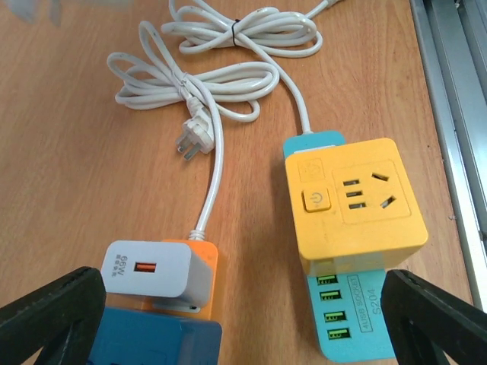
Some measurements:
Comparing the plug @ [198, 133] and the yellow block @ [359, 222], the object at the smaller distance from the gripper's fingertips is the yellow block.
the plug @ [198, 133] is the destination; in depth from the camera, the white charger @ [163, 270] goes farther
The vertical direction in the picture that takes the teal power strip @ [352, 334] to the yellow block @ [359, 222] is up.
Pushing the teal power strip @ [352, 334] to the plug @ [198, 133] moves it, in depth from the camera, farther
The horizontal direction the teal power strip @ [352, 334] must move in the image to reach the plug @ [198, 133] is left.
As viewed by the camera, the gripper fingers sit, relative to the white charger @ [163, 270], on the right.
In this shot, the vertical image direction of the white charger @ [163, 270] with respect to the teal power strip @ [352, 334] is up.
